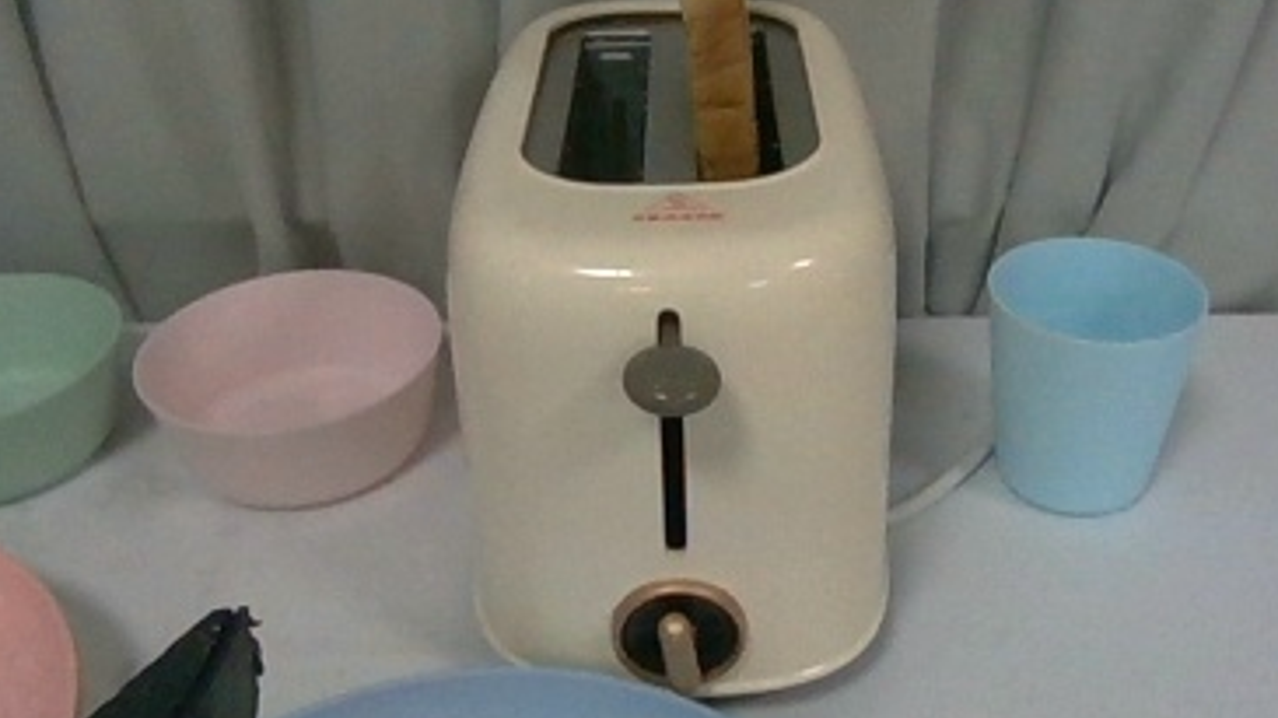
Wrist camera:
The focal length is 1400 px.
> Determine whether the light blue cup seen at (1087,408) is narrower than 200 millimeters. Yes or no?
yes
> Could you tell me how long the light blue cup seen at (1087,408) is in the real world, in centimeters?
10.0 centimeters
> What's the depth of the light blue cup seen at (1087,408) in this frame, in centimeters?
47.7 centimeters
